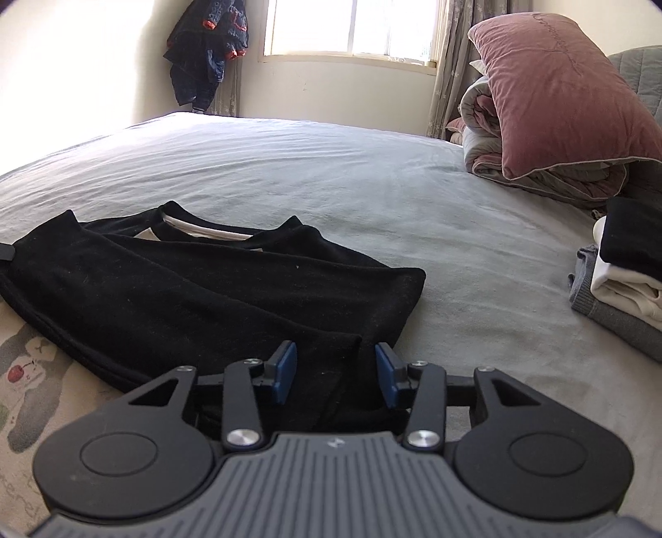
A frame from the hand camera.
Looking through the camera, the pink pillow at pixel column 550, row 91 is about 410 mm away.
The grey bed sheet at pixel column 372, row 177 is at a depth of 502 mm.
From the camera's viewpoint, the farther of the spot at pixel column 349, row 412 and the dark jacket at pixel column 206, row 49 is the dark jacket at pixel column 206, row 49.
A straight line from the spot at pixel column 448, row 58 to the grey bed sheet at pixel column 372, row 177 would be 1838 mm long.
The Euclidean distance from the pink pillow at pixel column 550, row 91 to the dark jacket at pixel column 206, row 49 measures 2231 mm.
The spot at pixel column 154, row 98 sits 1771 mm from the camera.
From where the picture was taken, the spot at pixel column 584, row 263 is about 246 mm away.
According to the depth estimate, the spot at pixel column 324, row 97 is 2094 mm from the camera.
